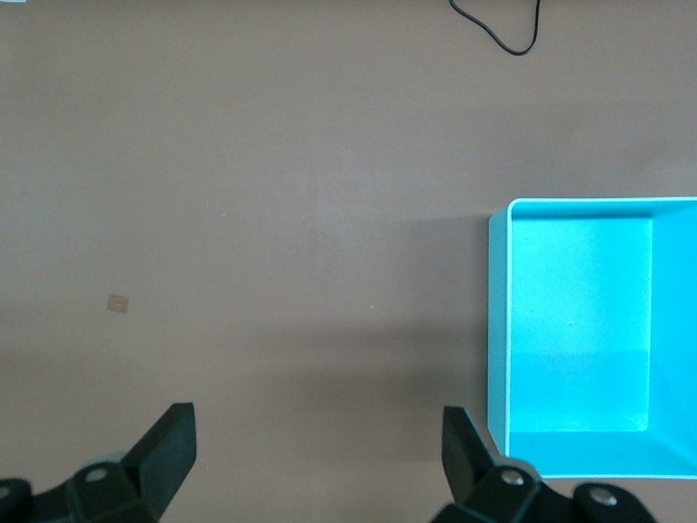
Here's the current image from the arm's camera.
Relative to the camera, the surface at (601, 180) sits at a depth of 57cm.
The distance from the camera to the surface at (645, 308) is 57cm.
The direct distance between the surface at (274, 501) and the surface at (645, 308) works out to 58cm.
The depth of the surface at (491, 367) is 55cm.
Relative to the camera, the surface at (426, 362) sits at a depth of 58cm.
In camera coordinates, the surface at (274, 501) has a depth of 59cm.
